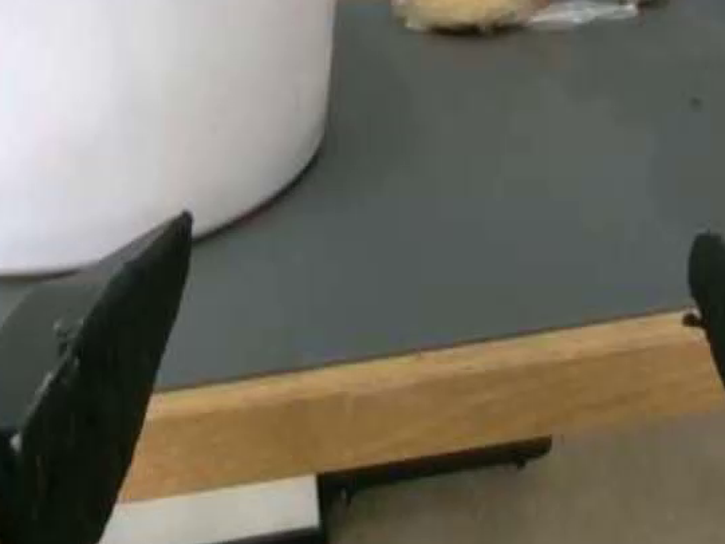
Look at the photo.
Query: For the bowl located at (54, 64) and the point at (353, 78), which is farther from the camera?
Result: point at (353, 78)
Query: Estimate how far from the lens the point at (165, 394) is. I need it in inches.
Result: 7.0
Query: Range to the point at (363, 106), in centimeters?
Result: 32.7
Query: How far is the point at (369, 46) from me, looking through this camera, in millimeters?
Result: 410
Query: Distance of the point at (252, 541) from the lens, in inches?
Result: 41.9
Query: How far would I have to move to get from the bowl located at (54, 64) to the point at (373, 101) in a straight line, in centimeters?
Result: 17.8
